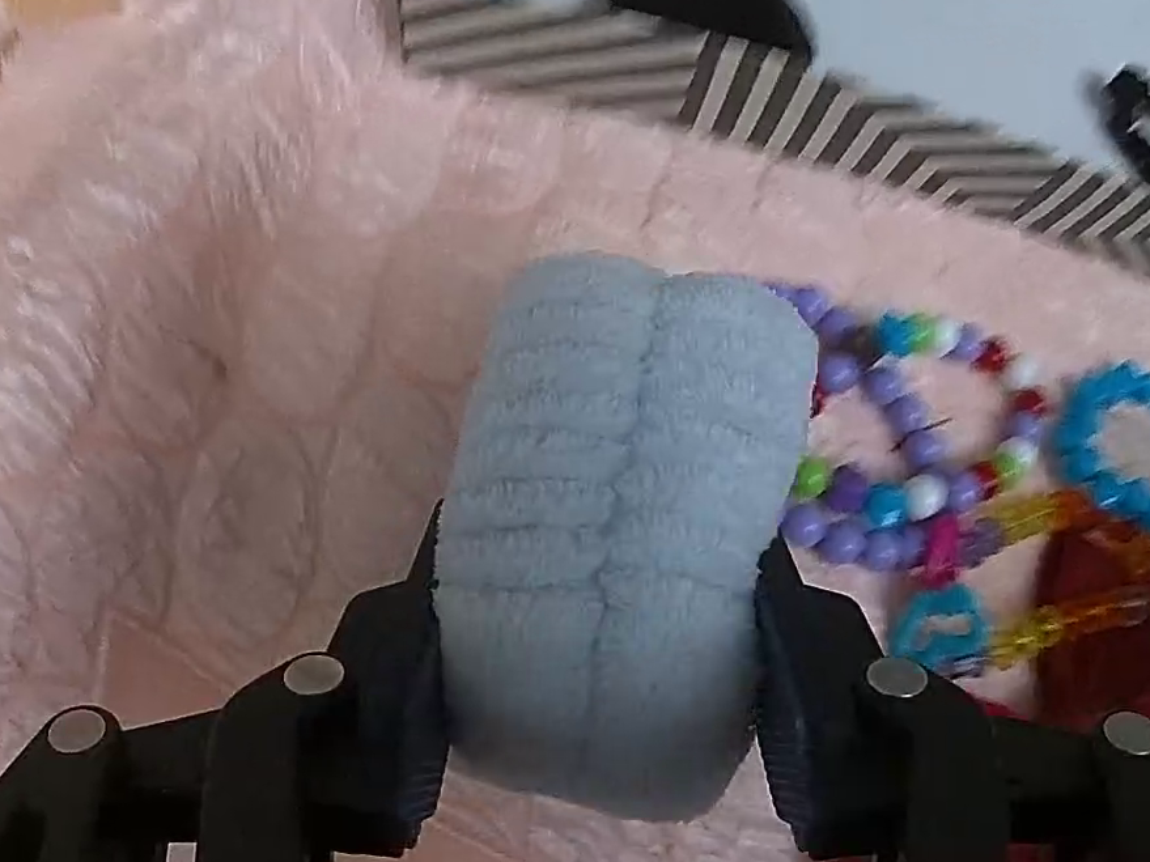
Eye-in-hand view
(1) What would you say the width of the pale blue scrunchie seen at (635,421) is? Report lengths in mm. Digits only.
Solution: 40
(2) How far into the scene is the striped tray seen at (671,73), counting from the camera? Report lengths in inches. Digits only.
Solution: 7.6
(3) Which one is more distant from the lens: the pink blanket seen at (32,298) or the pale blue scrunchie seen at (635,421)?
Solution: pink blanket
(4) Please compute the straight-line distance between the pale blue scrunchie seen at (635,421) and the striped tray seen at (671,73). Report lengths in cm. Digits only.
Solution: 11.9
